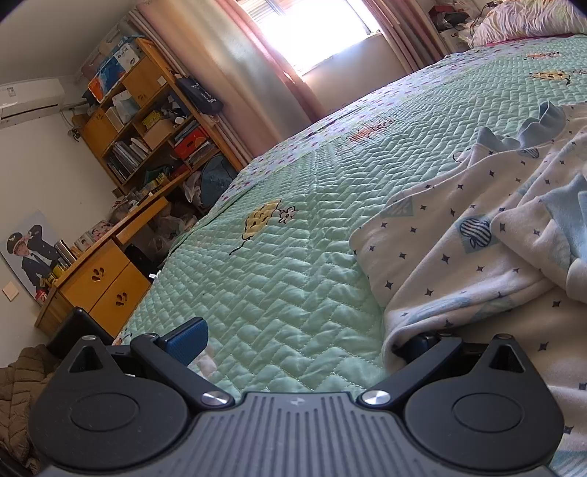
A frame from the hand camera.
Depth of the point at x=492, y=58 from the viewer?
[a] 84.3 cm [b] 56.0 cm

[b]

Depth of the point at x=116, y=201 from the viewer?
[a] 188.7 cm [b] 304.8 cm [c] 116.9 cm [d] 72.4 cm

[a]

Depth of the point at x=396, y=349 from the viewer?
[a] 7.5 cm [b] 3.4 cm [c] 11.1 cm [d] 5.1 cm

[c]

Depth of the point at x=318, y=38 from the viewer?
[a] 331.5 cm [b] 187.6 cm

[b]

